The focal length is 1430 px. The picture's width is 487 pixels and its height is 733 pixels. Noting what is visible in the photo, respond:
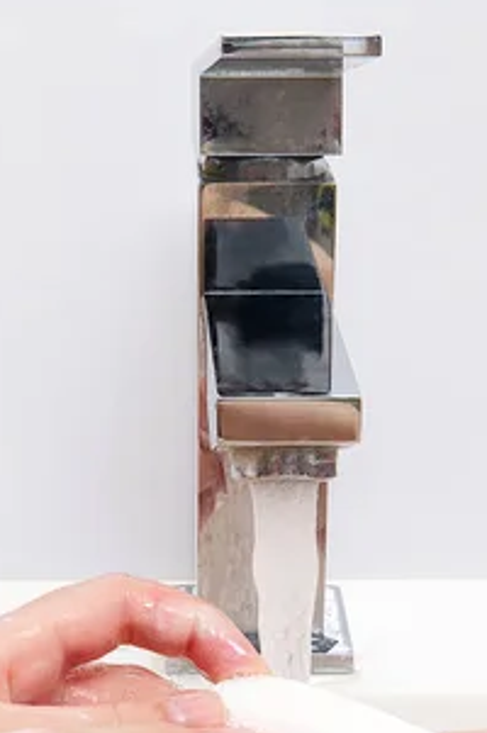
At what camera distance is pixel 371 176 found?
65 cm

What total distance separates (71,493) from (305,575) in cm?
17

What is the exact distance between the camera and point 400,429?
68 centimetres

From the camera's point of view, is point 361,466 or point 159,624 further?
point 361,466

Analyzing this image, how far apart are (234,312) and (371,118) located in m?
0.15

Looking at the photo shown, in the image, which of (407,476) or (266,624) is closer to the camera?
(266,624)

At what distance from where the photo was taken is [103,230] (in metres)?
0.65

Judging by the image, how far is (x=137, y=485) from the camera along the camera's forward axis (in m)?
0.68

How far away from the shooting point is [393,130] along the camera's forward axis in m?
0.65

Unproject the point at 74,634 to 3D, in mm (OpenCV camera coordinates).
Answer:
(-64, 101, 533)

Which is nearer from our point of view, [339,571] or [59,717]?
[59,717]

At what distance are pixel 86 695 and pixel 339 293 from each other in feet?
0.73

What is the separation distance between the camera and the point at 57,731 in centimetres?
44

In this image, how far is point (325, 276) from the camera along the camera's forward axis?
1.84 feet

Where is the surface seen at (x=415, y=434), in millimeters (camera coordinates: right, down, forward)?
(81, 33, 682)

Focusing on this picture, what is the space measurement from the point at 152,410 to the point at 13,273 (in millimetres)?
89

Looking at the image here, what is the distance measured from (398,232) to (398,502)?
0.43ft

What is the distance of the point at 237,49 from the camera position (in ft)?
1.63

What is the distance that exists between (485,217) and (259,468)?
232 mm

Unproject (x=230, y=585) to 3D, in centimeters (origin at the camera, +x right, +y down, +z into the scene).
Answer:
(-1, 9, 60)

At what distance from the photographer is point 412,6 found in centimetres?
64
